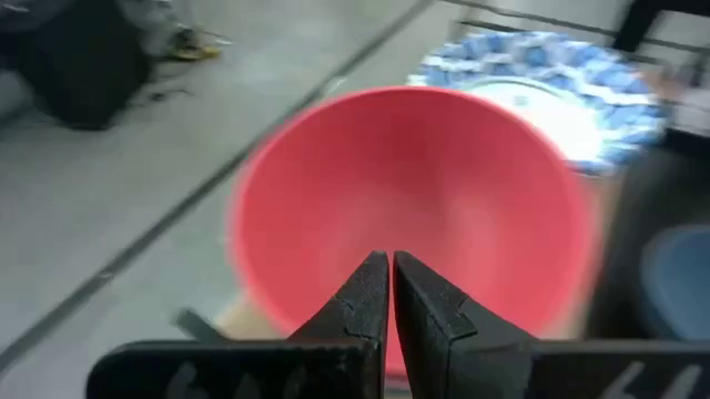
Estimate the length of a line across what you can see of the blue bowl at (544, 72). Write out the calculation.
Physical size ≈ 17.6 cm
Edge pixels: (460, 42), (654, 141)
Size in pixels = √((654 − 460)² + (141 − 42)²) = 218 px
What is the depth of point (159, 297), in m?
1.351
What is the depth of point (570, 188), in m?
0.159
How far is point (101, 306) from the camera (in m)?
1.337
